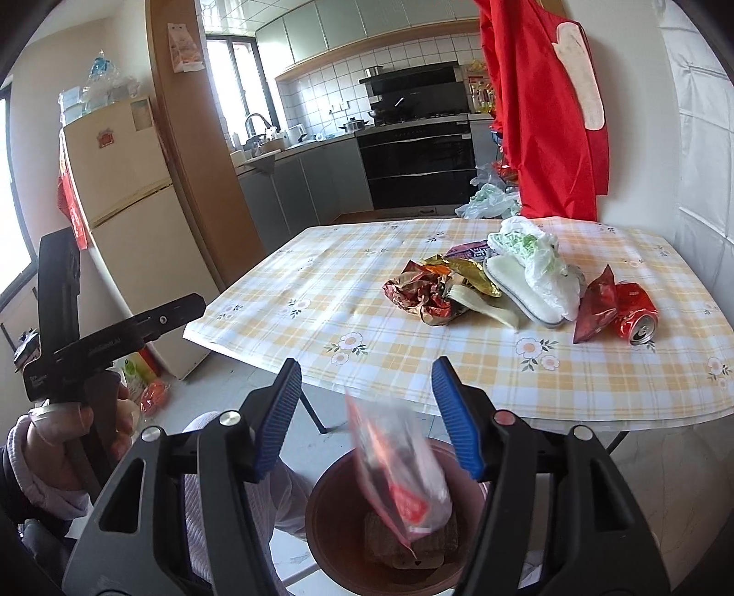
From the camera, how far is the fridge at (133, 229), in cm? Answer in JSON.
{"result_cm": 87.3}
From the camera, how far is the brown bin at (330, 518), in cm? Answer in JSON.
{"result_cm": 32.0}
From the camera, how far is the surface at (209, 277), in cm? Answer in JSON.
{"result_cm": 128.1}
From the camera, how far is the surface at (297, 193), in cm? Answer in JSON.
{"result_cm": 191.2}
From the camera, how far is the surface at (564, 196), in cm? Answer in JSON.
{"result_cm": 57.5}
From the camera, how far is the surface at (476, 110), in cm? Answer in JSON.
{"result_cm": 171.0}
